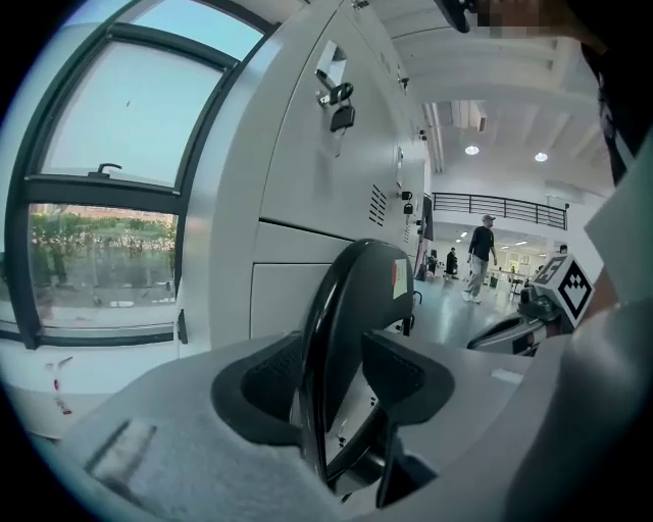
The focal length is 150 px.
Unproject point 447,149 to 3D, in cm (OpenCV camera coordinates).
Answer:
(467.0, -425.2, 443.9)

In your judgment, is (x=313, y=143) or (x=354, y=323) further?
(x=354, y=323)

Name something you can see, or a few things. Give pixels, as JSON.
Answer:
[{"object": "window", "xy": [103, 205]}]

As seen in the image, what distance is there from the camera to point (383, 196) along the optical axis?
26.3cm

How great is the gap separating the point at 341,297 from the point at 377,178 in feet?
0.65

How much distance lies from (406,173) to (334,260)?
1.325 feet

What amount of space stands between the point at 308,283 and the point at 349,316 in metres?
0.06

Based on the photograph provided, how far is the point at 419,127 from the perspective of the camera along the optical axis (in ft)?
1.86

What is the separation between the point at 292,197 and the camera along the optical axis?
113 millimetres

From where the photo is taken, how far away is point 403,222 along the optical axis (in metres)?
0.42

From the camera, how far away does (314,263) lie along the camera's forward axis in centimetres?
14.6

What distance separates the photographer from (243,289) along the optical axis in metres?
0.09

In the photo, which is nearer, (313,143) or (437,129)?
(313,143)

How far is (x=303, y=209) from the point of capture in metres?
0.12

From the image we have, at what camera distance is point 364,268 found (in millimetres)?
180

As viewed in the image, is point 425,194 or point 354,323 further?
point 425,194

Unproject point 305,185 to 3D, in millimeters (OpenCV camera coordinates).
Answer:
(-19, -60, 121)

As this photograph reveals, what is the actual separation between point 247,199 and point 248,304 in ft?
0.23
